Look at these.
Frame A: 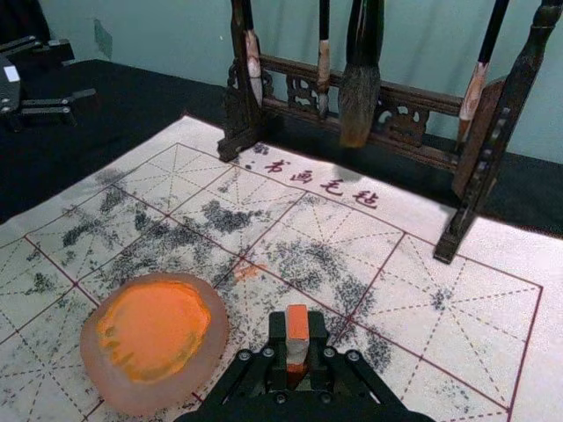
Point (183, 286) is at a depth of 25.3 centimeters.
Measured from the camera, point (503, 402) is 19.4 centimeters away.
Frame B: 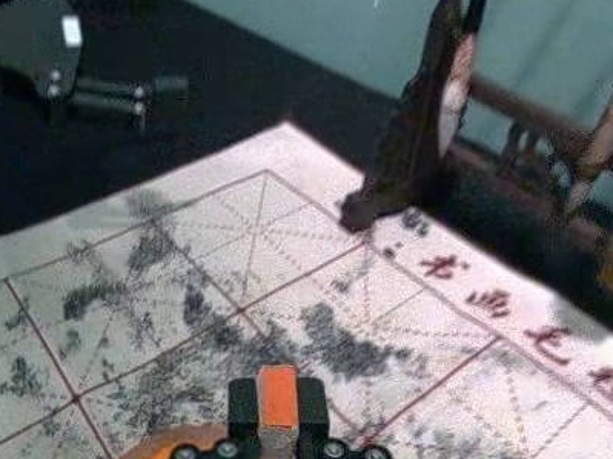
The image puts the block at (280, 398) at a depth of 14.8 centimeters.
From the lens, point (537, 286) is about 36.7 centimeters away.
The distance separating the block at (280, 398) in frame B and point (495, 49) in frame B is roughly 37.9 centimeters.
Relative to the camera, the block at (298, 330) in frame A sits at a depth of 14.3 centimeters.
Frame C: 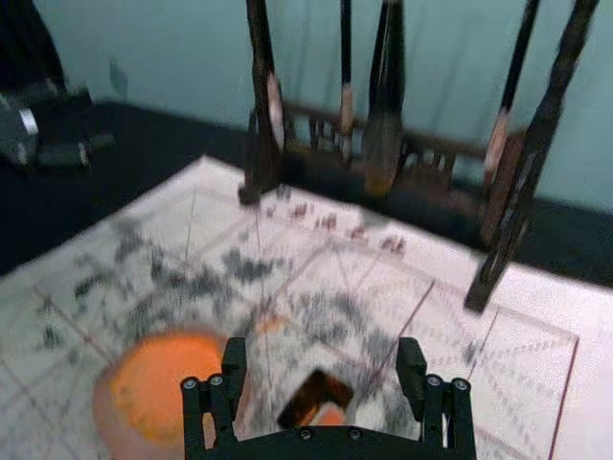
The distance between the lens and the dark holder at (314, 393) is 19.7 centimeters.
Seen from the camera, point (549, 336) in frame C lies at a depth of 25.6 centimeters.
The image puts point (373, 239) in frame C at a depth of 35.0 centimeters.
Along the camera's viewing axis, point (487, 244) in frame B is 39.5 centimeters out.
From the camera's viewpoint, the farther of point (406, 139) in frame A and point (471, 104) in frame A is point (406, 139) in frame A.
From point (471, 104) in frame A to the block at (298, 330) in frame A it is 18.8 centimeters.
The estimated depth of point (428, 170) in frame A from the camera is 35.0 centimeters.
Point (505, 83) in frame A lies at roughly 21.4 centimeters from the camera.
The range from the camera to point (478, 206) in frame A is 27.1 centimeters.
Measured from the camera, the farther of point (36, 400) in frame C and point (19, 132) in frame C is point (19, 132) in frame C.
